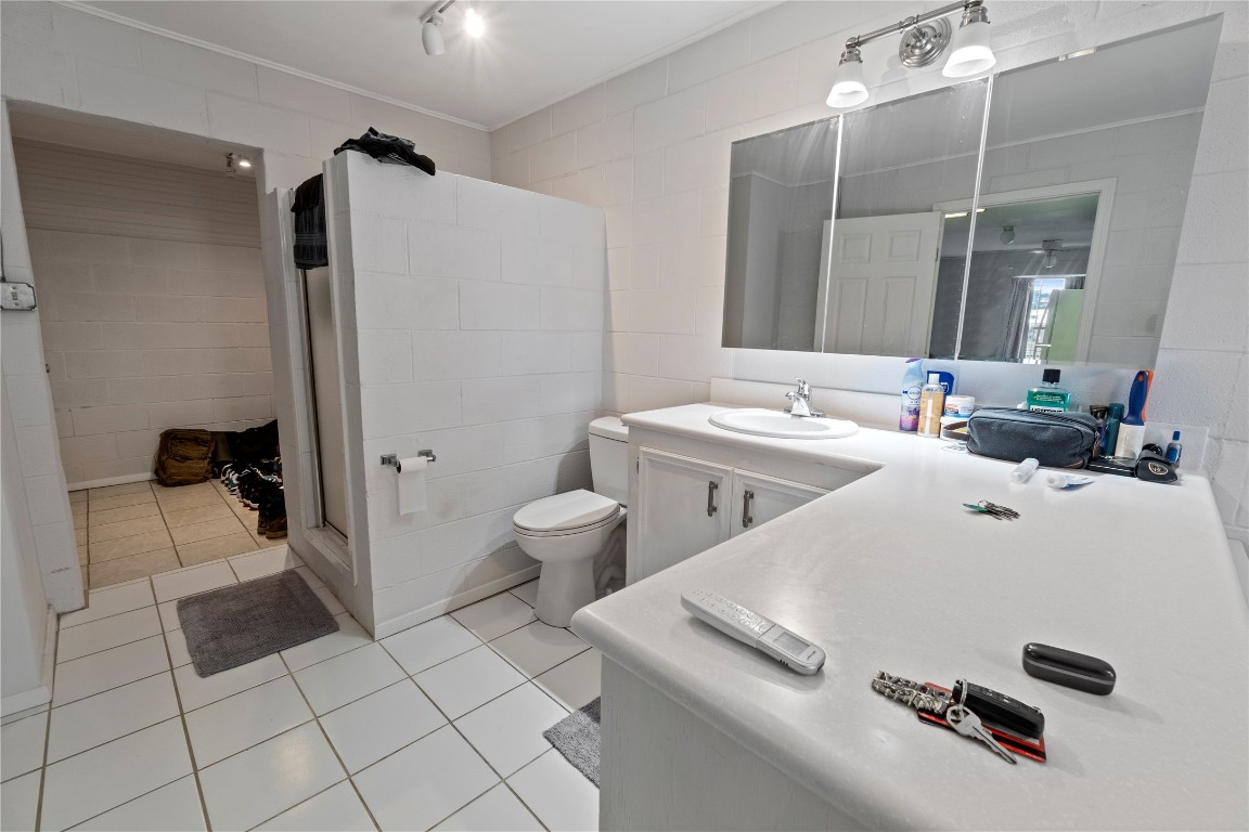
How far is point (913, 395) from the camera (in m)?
1.634
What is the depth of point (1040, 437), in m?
1.314
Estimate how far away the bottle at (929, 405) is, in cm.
162.5
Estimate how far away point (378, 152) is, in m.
1.881
